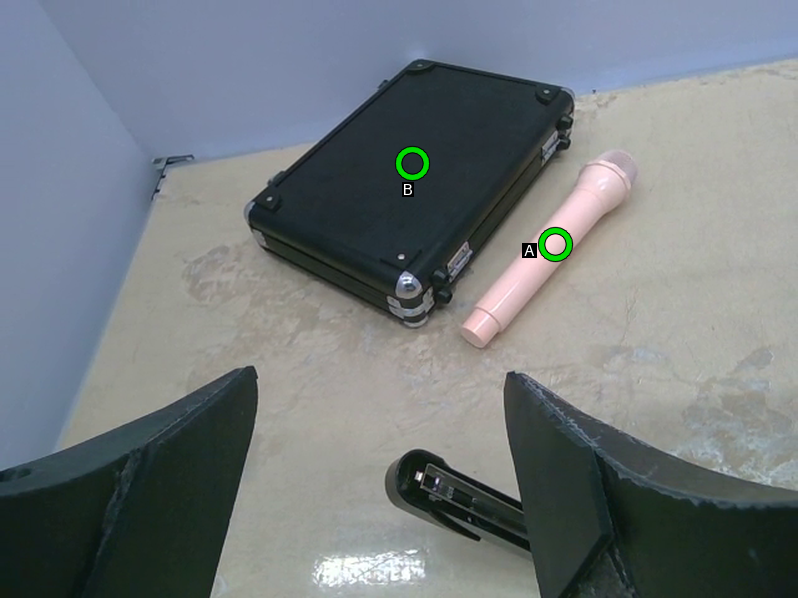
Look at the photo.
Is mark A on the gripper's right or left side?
right
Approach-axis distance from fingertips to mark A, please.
approx. 22.9 centimetres
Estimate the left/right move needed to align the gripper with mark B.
1.5 centimetres to the right
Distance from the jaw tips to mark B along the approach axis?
approx. 32.1 centimetres
